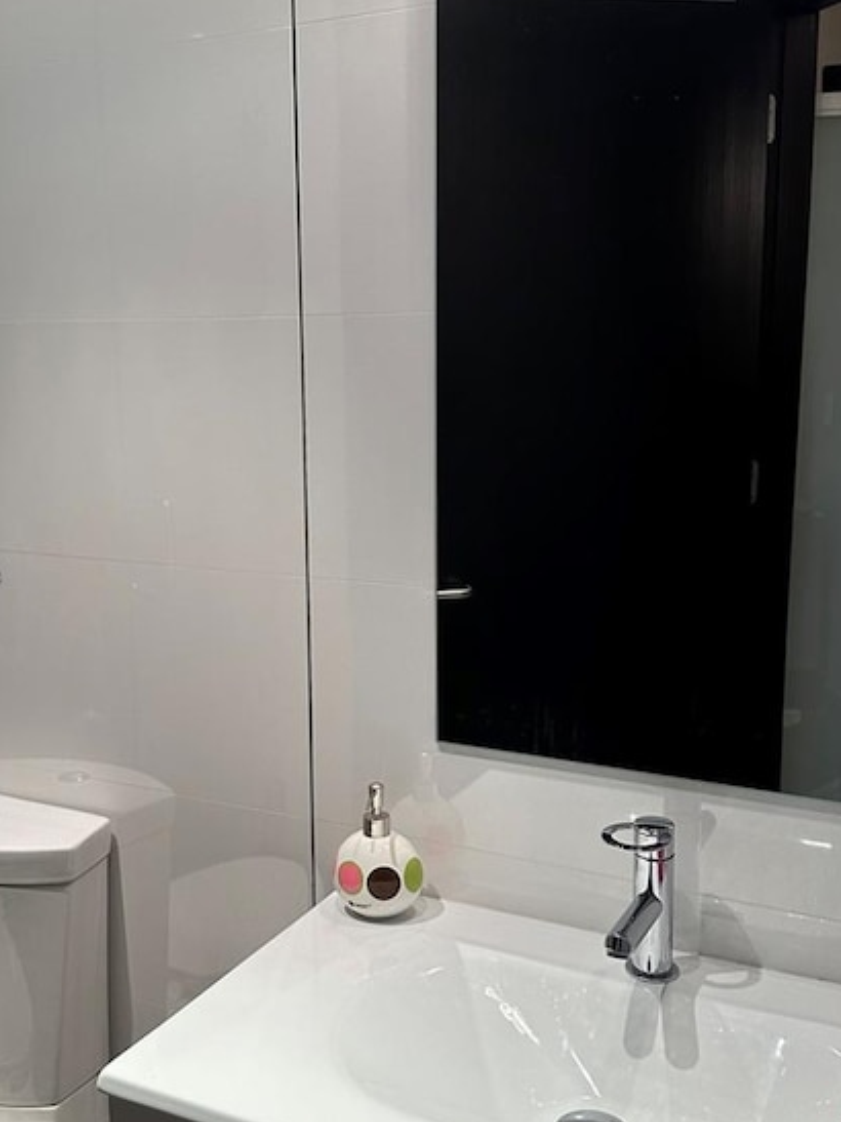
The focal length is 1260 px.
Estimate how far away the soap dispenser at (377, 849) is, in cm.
140.6
